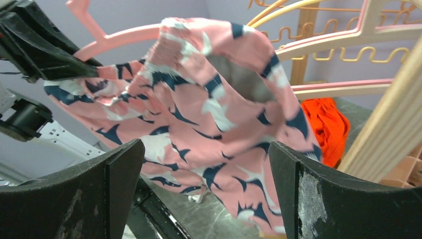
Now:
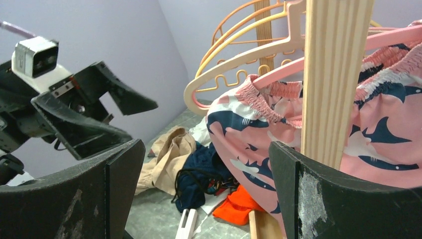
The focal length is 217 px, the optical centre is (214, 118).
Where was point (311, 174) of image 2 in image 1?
on the gripper
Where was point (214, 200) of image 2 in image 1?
hidden
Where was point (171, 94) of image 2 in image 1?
hidden
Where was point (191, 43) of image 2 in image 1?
out of view
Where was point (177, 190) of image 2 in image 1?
hidden
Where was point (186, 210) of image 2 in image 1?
hidden
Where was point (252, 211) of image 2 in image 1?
hidden
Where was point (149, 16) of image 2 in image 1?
out of view
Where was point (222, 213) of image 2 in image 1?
hidden
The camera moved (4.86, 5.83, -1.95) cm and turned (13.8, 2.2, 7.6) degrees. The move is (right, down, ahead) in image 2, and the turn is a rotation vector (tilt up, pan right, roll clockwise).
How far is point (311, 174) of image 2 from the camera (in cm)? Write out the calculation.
Match in image 1: it moves with the camera, so can't triangulate
Estimated depth ~ 8.5 cm
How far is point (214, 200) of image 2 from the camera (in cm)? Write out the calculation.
Match in image 1: hidden, so can't triangulate
Estimated depth ~ 68.6 cm
